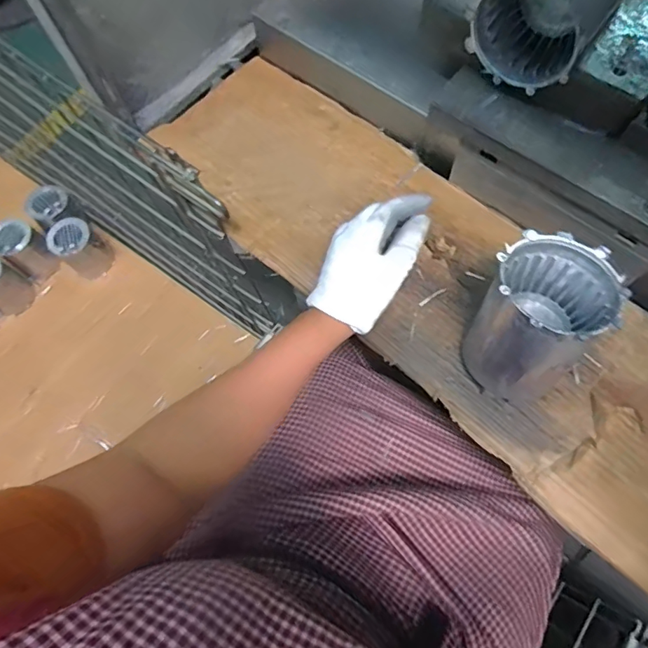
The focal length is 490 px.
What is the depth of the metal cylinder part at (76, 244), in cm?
105.9
